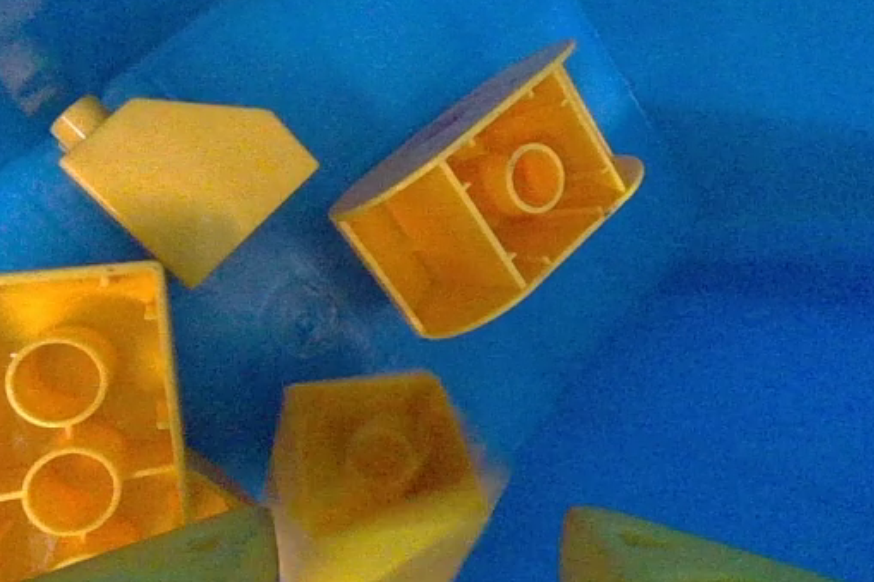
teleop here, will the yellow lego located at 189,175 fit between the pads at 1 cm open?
no
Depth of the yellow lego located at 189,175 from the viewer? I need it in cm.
11.2 cm, roughly.
